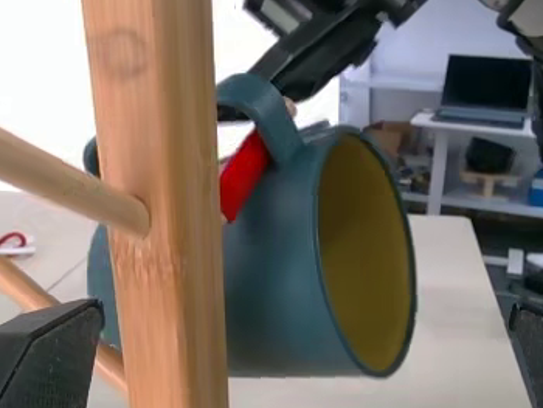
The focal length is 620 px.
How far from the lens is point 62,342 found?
0.273ft

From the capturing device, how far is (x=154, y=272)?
0.14 meters

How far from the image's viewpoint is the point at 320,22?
219mm

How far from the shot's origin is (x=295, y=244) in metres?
0.17

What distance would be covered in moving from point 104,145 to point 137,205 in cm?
1.6

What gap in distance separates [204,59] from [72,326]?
0.225 ft

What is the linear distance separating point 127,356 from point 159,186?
1.80 inches

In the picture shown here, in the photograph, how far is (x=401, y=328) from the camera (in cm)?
21.6

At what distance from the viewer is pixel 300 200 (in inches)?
6.82

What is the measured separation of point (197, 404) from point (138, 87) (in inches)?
3.02

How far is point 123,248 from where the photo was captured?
0.14 metres

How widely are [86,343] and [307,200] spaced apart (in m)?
0.09

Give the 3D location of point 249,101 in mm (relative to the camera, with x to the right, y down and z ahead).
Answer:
(-6, -28, 171)

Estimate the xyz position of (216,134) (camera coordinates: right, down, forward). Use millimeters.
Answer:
(-13, -16, 142)

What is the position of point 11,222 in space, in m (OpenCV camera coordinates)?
(-0.310, 0.023, 0.726)

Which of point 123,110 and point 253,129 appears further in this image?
point 253,129

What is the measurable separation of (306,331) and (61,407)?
0.335ft

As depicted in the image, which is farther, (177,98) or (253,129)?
(253,129)

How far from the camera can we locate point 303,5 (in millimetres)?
226

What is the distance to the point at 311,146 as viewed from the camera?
18.0 centimetres

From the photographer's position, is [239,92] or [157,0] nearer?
[157,0]
